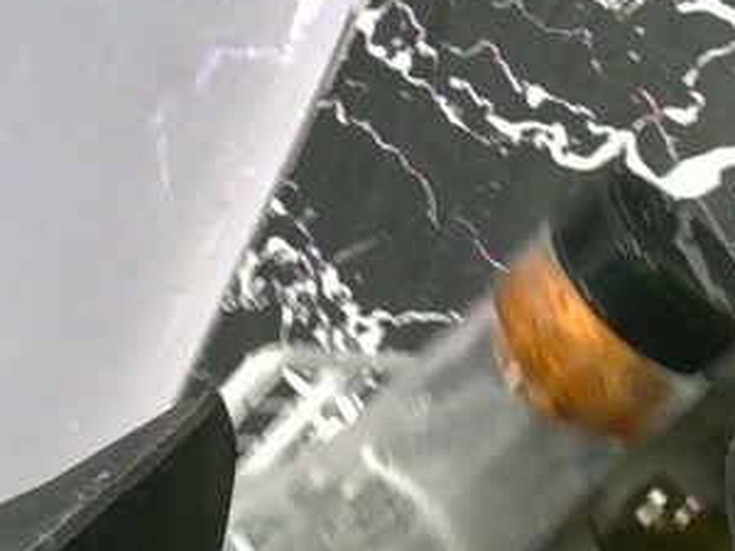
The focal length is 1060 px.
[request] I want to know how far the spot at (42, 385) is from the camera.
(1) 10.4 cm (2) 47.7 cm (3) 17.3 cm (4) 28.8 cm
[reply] 2
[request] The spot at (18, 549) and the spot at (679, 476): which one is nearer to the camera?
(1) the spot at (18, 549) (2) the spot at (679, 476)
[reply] 1
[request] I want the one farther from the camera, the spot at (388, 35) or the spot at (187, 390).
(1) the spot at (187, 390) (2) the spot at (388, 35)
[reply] 1
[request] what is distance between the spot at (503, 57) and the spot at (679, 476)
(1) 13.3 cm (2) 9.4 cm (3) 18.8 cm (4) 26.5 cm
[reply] 3
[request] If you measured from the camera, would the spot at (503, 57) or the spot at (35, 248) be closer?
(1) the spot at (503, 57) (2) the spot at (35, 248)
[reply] 1
